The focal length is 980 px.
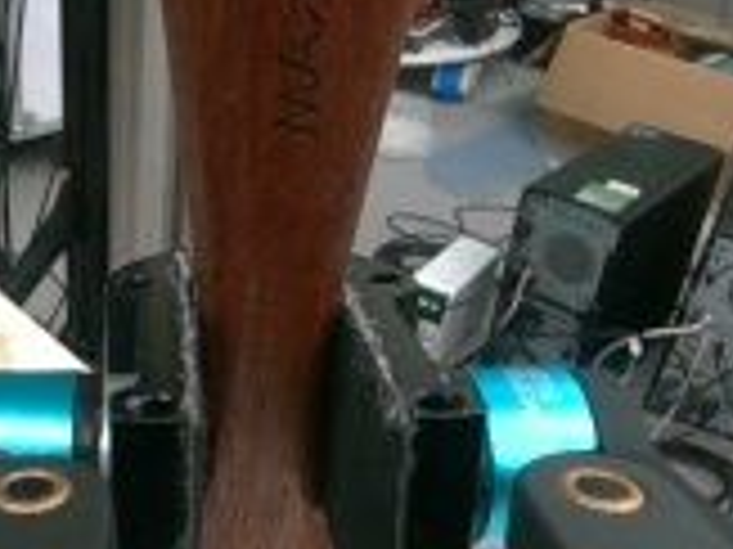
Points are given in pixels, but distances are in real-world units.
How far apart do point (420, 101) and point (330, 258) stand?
2.778 meters

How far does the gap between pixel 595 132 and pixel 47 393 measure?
2.587 metres

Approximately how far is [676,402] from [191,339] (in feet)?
5.479

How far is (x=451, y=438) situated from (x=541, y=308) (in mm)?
1595

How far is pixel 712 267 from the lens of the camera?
158.3cm

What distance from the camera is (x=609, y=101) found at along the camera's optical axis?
98.31 inches

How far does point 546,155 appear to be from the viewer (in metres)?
2.600

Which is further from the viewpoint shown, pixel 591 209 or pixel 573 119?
pixel 573 119

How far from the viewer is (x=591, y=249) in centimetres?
155.3

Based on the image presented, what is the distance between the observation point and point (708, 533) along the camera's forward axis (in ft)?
0.225

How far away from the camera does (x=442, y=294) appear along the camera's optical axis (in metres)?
1.656

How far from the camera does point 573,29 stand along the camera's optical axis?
8.367 feet

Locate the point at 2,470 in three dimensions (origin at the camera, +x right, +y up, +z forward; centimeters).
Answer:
(-2.6, -1.4, 6.6)

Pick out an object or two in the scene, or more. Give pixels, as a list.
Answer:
- pole (92, 11)

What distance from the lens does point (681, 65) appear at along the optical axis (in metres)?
2.385

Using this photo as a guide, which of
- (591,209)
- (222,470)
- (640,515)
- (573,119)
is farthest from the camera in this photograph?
(573,119)

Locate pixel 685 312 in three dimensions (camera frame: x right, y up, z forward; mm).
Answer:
(474, -60, 1636)
